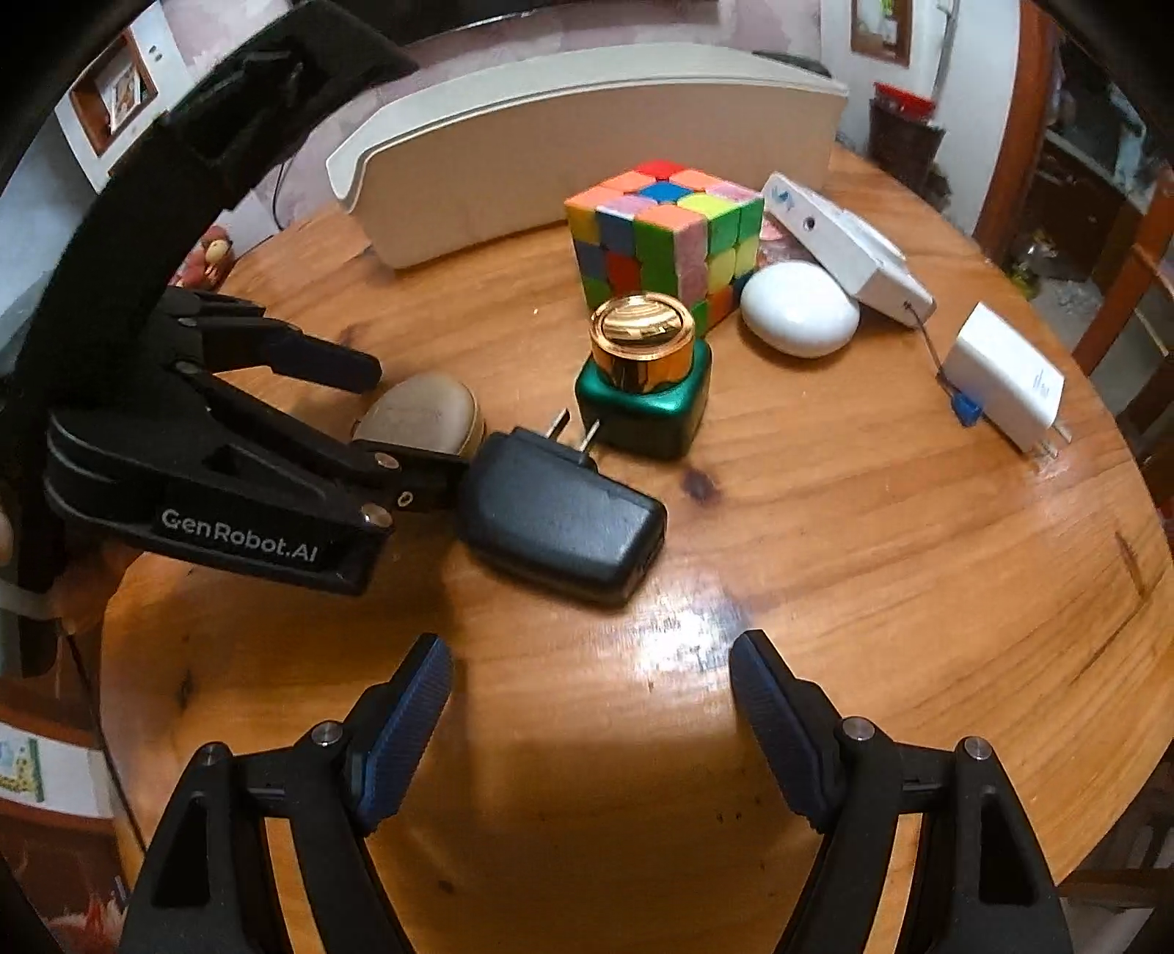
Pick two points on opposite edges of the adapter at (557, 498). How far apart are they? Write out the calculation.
Actual size ≈ 5.6 cm
Edge pixels: (470, 464), (662, 541)
Apparent size = √((662 - 470)² + (541 - 464)²) = 207 px
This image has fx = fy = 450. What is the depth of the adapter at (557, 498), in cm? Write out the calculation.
Distance = focal length · actual size / apparent size = 450 · 5.6 / 207 = 12.2 cm
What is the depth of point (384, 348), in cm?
18.0
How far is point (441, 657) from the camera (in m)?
0.099
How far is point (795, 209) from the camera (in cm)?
15.3
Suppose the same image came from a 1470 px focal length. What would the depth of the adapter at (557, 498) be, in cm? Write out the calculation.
Distance = focal length · actual size / apparent size = 1470 · 5.6 / 207 = 39.8 cm
